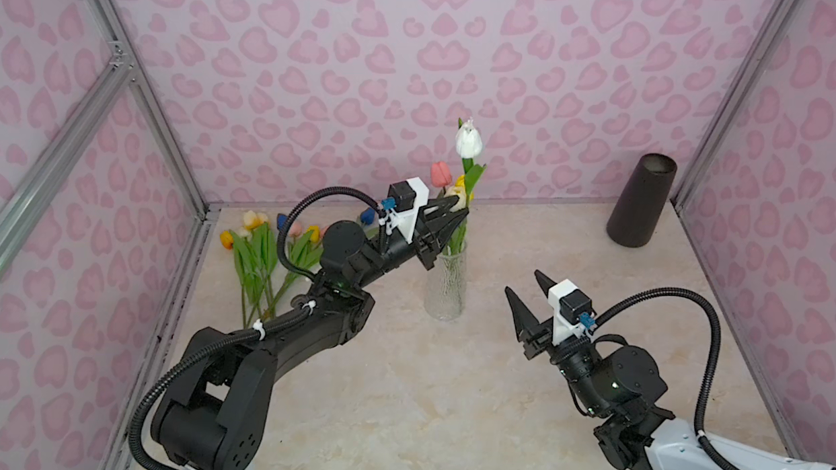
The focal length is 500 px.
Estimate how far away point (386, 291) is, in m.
1.069
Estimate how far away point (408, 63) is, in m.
0.992
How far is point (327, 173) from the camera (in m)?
1.195
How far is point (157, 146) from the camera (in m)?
1.082
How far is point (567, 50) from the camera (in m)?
0.976
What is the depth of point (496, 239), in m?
1.175
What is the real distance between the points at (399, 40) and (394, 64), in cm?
5.4
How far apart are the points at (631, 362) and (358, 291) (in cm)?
35.9
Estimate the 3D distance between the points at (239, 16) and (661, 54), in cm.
80.2
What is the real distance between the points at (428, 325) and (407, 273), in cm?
13.4
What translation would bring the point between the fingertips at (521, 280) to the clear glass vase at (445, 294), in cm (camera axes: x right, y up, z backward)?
-9.5, -4.8, -27.2
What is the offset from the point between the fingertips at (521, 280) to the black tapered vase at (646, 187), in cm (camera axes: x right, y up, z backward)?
32.0, 17.0, -29.4
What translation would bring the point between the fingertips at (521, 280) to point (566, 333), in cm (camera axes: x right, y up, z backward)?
4.6, -6.8, 6.6
